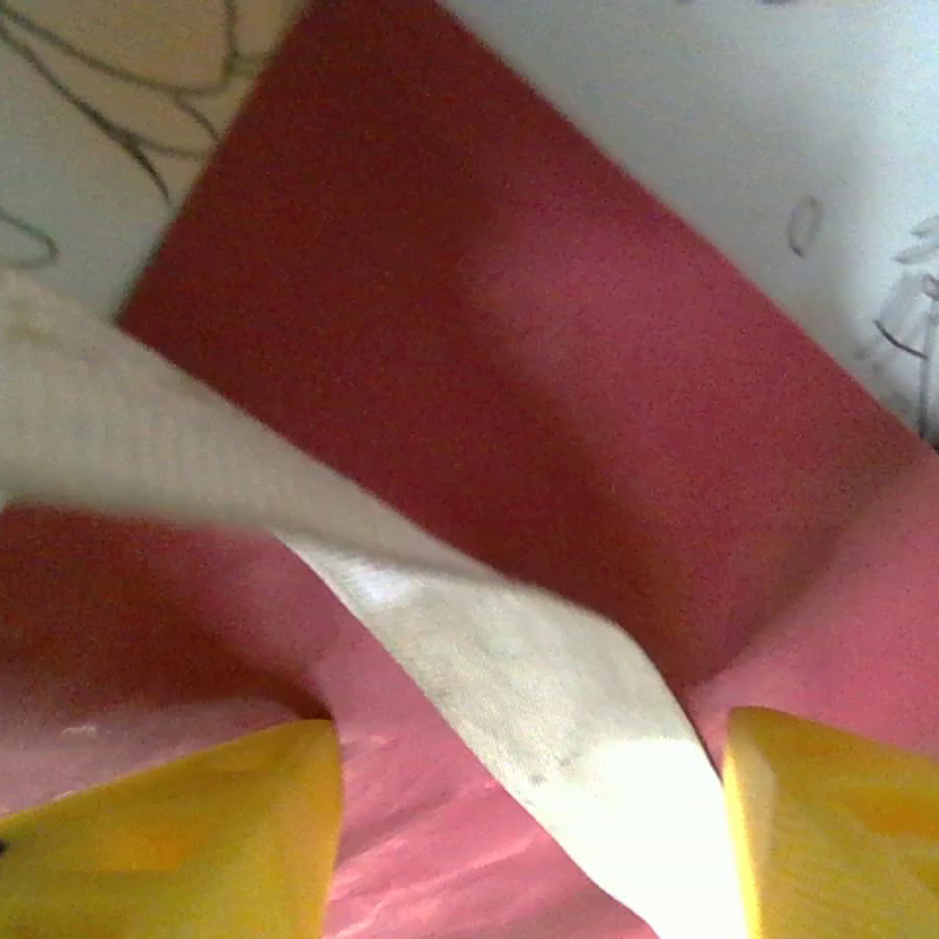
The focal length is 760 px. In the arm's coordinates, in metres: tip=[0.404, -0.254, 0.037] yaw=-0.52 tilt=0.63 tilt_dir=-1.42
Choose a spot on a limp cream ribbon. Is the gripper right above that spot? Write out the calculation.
Limp cream ribbon: at (10, 392)
Spot straight below the gripper: (525, 747)
Error right in the image ~ -0.027 m
Error up in the image ~ 0.062 m
Image right, in the arm's axes = (cos(yaw), sin(yaw)) = (cos(-0.52), sin(-0.52)) = (0.868, -0.497)
Image up, in the arm's axes = (-sin(yaw), cos(yaw)) = (0.497, 0.868)
Move = error right * image right + error up * image up = -0.027 * (0.868, -0.497) + 0.062 * (0.497, 0.868) = (0.007, 0.067) m
New position = tip + move = (0.404, -0.254) + (0.007, 0.067) = (0.411, -0.187) m
Length of the move = sqrt(0.007**2 + 0.067**2) = 0.067 m
Lined up (within 0.02 m)? 0.067 >= 0.02, so no
